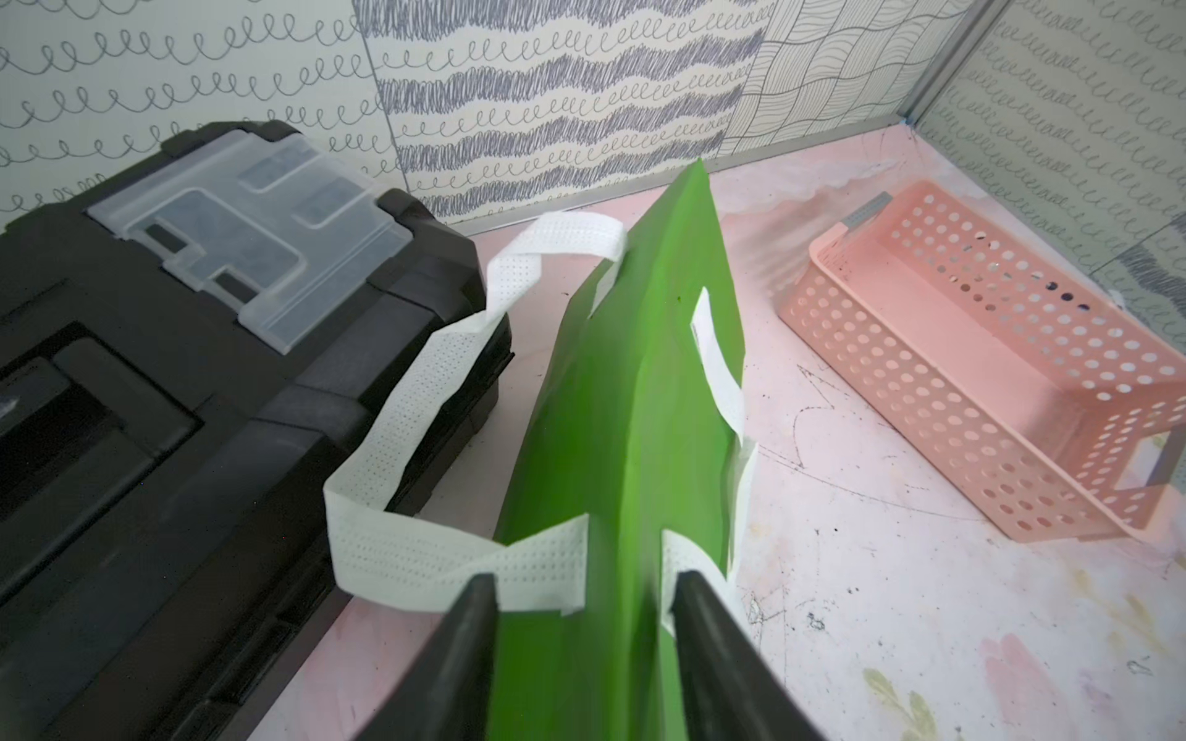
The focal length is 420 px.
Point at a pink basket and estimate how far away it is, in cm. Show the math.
Position in the image: (1023, 381)
Edges: (932, 463), (1070, 276)
Apparent size = √((1070 - 932)² + (463 - 276)²) = 232 px
Real size ≈ 22.6 cm
Depth = focal length · real size / apparent size = 420 · 22.6 / 232 = 40.9 cm
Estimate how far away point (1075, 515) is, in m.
0.30
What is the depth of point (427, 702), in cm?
6.1
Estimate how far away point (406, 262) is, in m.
0.20
